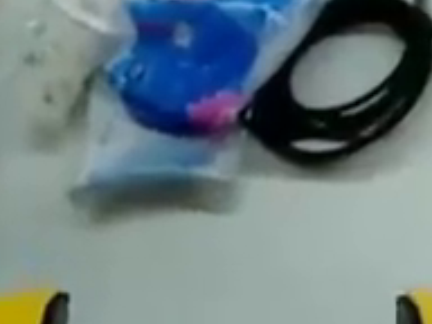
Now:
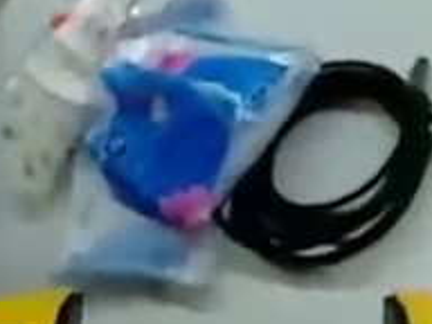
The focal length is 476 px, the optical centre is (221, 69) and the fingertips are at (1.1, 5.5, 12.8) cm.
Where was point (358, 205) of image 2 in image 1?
[369, 106]
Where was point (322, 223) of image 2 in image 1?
[337, 124]
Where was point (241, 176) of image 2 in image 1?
[262, 85]
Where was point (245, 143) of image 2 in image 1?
[268, 54]
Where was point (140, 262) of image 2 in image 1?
[164, 166]
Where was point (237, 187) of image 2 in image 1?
[258, 95]
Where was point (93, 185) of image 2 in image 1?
[111, 110]
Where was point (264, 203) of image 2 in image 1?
[282, 110]
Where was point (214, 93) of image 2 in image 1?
[241, 9]
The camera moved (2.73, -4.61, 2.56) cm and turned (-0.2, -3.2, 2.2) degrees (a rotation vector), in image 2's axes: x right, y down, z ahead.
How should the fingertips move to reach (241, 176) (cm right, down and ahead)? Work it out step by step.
Match in image 1: (262, 85)
Lens distortion: small
Corrected for the turn = (262, 85) rotated by (0.2, 3.2, -2.2) degrees = (289, 81)
Shift in y = 81 - 176 = -95 px
Pixels from centre = 81 - 69 = 12 px
Depth = (focal length * move down - pixels from centre * move ahead) / shift = (476 * (-4.61) - 12 * 2.56) / (-95) = (-2194.36 - 30.72) / (-95) = -2225.08 / (-95) = 23.4 cm
Right of the camera = (x - centre x) * depth / focal length = (241 - 221) * 23.4 / 476 = 1.0 cm
Down from the camera = (y - centre y) * depth / focal length = (176 - 69) * 23.4 / 476 = 5.3 cm
From the fingertips = (right, down, depth) - fingertips = (1.0, 5.3, 23.4) - (1.1, 5.5, 12.8) = (-0.1, -0.2, 10.6) cm
Between the fingers? no
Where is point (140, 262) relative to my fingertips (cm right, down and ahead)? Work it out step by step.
Match in image 1: (164, 166)
Lens distortion: too large to triangulate
Estimated depth: about 22.7 cm
Right of the camera: about -4.2 cm
Down from the camera: about 9.9 cm
From the fingertips = (right, down, depth) - fingertips = (-4.2, 9.9, 22.7) - (1.1, 5.5, 12.8) = (-5.3, 4.4, 9.9) cm
Between the fingers? no
